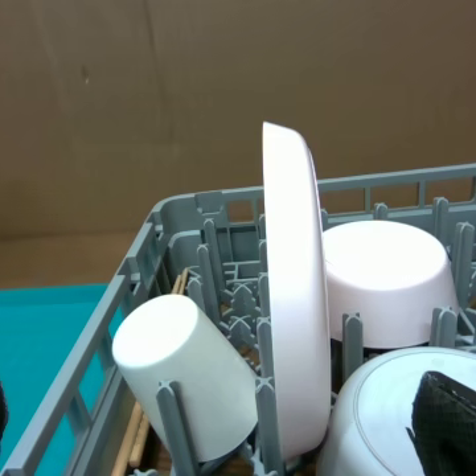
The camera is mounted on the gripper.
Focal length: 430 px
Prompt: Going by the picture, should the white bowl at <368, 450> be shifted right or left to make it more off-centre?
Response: Right.

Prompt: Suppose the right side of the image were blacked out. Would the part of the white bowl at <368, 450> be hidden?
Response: Yes.

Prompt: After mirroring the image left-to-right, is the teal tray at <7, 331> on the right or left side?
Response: Right.

